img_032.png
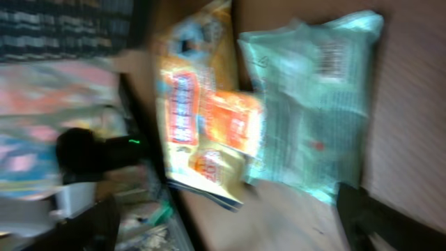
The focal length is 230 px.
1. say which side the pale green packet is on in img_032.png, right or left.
Right
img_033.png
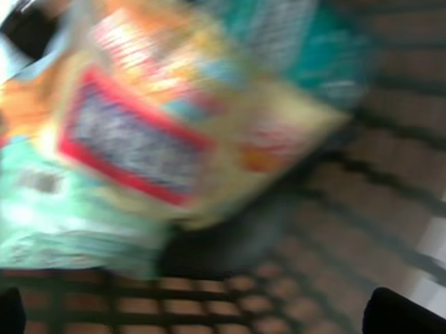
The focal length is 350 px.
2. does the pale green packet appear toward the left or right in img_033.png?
Left
